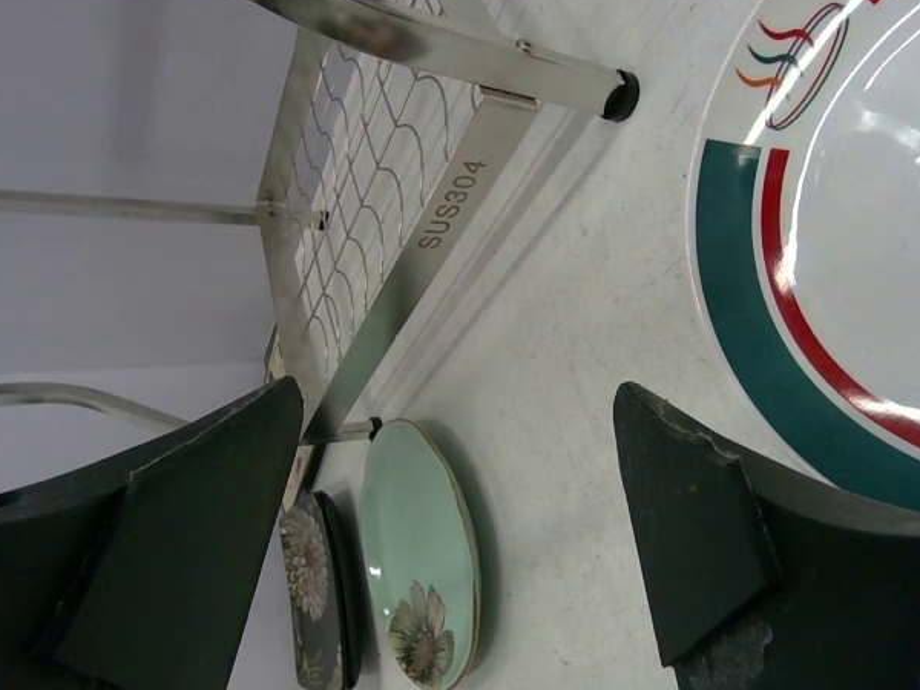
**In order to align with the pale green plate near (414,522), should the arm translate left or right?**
Left.

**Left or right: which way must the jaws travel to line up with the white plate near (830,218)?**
Right.

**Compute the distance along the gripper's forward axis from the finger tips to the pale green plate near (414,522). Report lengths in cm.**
10.3 centimetres.

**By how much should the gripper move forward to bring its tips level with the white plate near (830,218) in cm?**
7.4 centimetres.

